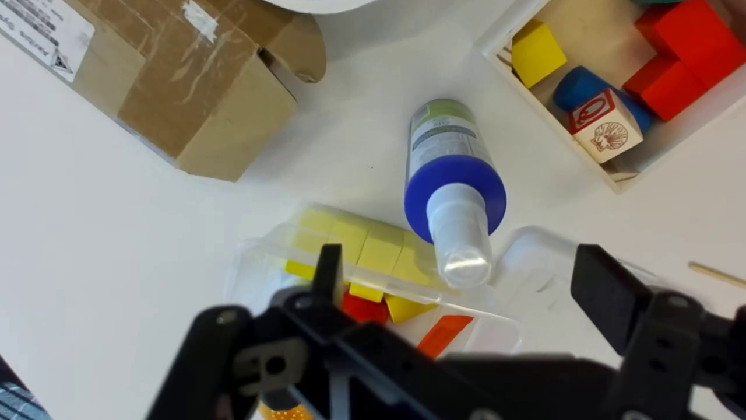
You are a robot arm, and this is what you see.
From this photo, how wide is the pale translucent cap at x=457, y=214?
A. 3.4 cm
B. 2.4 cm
B

